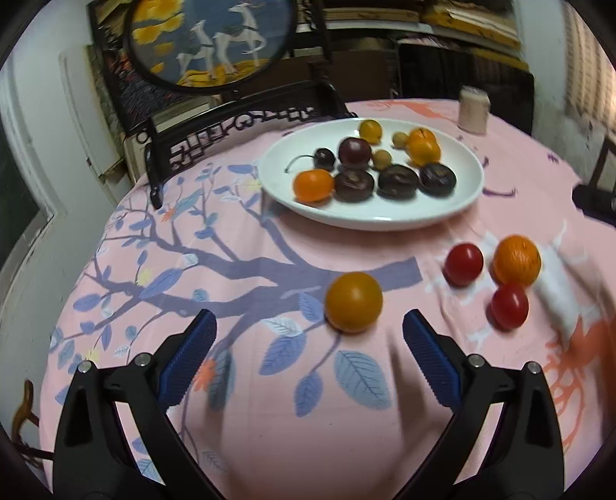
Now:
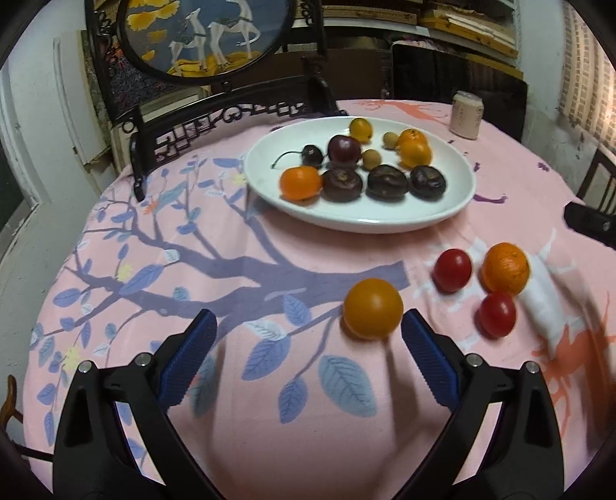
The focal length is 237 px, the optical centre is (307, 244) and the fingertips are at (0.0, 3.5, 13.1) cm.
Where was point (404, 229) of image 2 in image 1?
[416, 226]
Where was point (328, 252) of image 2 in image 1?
[342, 250]
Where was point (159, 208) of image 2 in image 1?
[176, 215]
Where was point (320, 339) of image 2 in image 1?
[335, 334]
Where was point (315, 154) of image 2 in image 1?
[327, 156]
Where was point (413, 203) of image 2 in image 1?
[423, 200]
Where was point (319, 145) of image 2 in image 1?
[330, 148]
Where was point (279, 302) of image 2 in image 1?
[295, 300]
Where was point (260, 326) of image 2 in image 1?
[277, 323]
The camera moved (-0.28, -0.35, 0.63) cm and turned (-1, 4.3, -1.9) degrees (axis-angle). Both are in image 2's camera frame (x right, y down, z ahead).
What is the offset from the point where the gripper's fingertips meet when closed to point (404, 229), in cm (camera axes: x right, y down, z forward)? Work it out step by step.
Match in image 1: (416, 226)
Lens distortion: too large to triangulate
Depth by eye ≈ 16.1 cm
Right of the camera ≈ 7.0 cm
Down from the camera ≈ -1.1 cm
Offset = (right, down, depth) − fingertips = (7.0, -1.1, 16.1) − (0.0, 3.5, 13.1) = (7.0, -4.6, 3.0) cm
Would the fingertips close on that exact spot? no
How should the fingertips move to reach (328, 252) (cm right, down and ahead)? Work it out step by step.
Match in image 1: (342, 250)
Lens distortion: small
Without the rotation = (342, 250) rotated by (1, -4.3, 1.9) degrees = (324, 247)
Parallax in y = 247 − 252 = -5 px, too small to triangulate
Depth by eye ≈ 18.7 cm
Right of the camera = (x − centre x) × depth ÷ focal length = (328 − 307) × 18.7 ÷ 237 = 1.7 cm
Down from the camera = (y − centre y) × depth ÷ focal length = (252 − 244) × 18.7 ÷ 237 = 0.6 cm
Offset = (right, down, depth) − fingertips = (1.7, 0.6, 18.7) − (0.0, 3.5, 13.1) = (1.7, -2.9, 5.6) cm
Would the fingertips close on that exact spot? no
